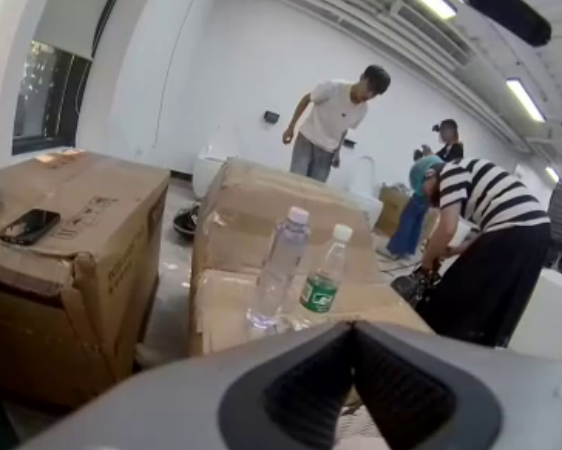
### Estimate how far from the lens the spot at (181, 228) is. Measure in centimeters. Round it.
149 centimeters

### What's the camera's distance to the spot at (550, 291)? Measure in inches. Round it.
31 inches

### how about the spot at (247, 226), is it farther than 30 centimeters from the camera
Yes

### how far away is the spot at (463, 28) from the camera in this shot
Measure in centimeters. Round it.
152 centimeters

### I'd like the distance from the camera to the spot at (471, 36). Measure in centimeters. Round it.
155 centimeters

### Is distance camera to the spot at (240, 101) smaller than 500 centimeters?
Yes

